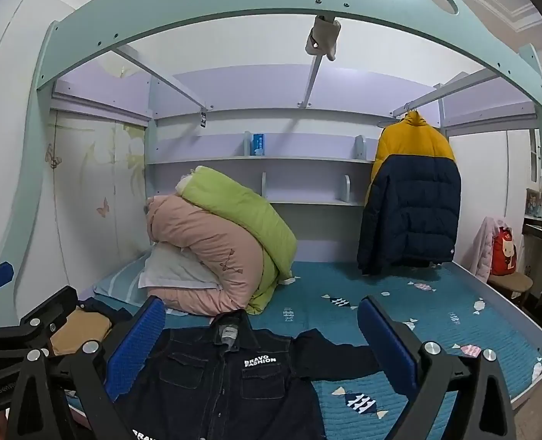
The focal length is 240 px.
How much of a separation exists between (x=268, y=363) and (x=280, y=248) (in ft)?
1.68

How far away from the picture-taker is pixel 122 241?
111.6 centimetres

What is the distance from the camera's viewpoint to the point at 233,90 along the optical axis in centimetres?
126.1

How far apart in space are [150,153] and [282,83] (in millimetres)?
920

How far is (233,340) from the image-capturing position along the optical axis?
701 millimetres

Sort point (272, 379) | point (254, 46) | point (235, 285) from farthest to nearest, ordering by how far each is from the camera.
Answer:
point (254, 46) → point (235, 285) → point (272, 379)

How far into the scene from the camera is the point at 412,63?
1149 mm

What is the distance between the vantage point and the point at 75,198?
2.461 ft

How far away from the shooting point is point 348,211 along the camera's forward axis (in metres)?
1.38

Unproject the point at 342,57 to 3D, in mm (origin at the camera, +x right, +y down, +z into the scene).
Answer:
(457, -1029, 1192)

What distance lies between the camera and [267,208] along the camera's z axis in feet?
3.62

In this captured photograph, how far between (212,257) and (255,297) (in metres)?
0.24

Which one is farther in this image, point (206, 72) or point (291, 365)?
point (206, 72)

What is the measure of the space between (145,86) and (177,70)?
24.6 centimetres

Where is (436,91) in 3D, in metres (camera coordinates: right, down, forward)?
(0.757, -0.597, 0.762)

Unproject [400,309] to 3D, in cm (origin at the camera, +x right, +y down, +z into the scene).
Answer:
(57.5, 38.2, 87.5)

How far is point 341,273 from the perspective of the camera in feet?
4.18

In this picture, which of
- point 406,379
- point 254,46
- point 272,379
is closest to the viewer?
point 406,379

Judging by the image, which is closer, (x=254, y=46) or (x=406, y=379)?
(x=406, y=379)

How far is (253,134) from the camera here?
4.142 feet

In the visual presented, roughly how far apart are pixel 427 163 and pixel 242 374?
119.9 cm

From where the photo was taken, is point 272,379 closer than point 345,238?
Yes

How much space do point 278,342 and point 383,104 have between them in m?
1.40
